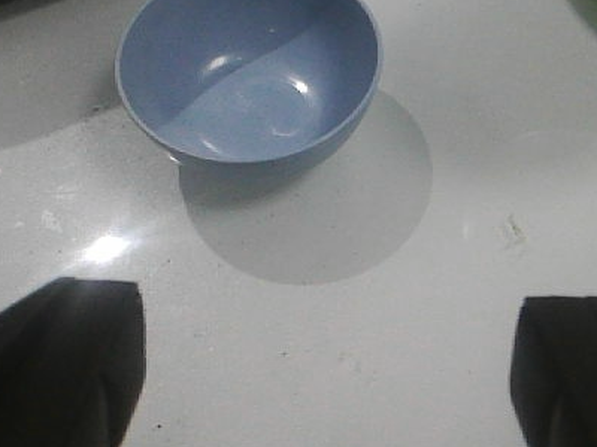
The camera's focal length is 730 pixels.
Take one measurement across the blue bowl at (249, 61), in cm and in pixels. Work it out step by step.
Actual span ≈ 13.2 cm
Edges: (117, 64), (379, 64)
Span in pixels = 379 - 117 = 262 px
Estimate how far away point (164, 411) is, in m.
0.331
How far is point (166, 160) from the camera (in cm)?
40.5
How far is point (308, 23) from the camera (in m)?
0.417
